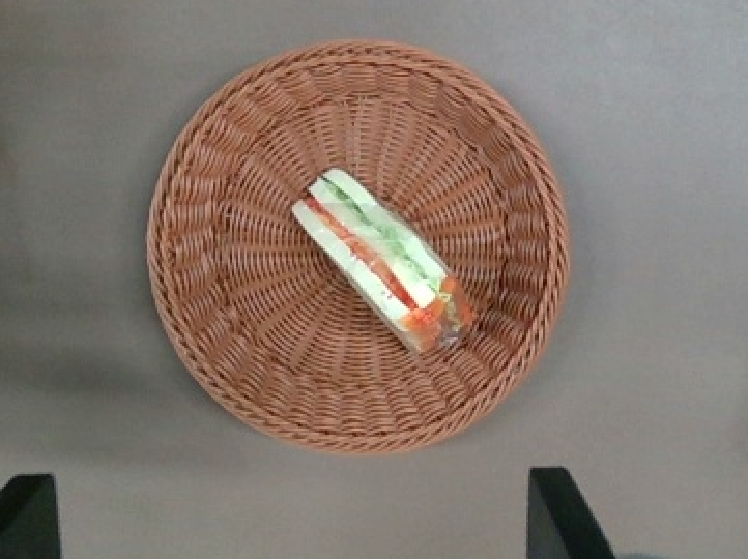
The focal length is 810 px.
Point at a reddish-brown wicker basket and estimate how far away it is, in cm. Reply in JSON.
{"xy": [272, 330], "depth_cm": 60.7}
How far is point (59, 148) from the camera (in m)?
0.603
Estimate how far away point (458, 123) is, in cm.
58.0
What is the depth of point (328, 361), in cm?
60.9
